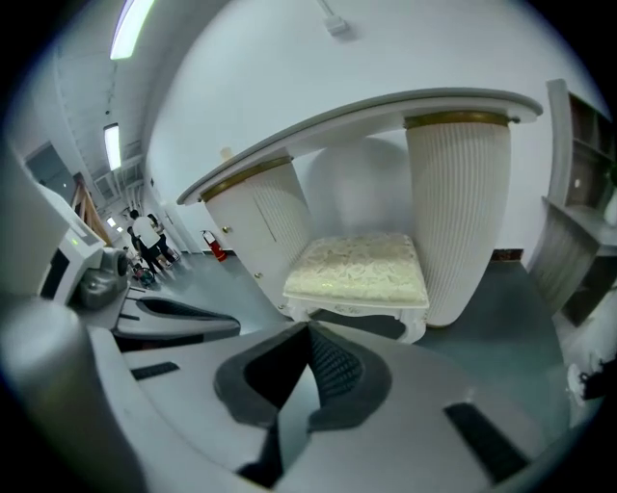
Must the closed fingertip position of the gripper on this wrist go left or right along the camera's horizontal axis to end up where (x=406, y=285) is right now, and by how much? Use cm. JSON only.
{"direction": "right", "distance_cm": 20.4}

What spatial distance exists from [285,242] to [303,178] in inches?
18.81

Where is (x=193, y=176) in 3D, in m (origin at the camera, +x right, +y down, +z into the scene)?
(-1.268, -0.798, 1.254)

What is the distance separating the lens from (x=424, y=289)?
252 millimetres

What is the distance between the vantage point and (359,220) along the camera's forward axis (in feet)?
2.696

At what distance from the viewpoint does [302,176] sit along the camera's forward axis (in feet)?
2.591

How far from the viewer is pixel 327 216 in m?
0.889

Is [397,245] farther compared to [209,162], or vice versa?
[209,162]

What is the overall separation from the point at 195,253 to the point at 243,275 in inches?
80.30

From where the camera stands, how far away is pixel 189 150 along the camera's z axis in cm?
106.3

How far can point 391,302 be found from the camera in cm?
26.0

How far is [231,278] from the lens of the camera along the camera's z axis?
1.395 m

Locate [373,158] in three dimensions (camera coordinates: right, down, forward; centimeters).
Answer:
(30.8, -43.3, 59.4)

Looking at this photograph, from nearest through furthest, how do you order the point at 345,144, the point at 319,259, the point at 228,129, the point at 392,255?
the point at 392,255, the point at 319,259, the point at 345,144, the point at 228,129

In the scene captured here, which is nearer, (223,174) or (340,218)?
(223,174)

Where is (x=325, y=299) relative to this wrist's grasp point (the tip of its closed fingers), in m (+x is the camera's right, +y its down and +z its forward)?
(0.046, 0.067, 0.226)

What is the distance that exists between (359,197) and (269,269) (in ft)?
1.932

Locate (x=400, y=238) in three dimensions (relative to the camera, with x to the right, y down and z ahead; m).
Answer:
(0.264, -0.031, 0.378)

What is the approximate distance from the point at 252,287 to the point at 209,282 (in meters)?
0.730

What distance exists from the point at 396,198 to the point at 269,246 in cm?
65.8

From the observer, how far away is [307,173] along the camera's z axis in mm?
771

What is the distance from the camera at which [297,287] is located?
0.370 meters

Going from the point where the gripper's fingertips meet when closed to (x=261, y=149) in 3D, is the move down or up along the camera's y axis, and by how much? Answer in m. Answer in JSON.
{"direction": "up", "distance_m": 0.256}

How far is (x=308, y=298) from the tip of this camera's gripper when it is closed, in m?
0.260

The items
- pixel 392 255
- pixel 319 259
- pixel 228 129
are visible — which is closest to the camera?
pixel 392 255

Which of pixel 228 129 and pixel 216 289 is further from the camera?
pixel 216 289

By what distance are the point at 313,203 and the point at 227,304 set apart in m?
1.068
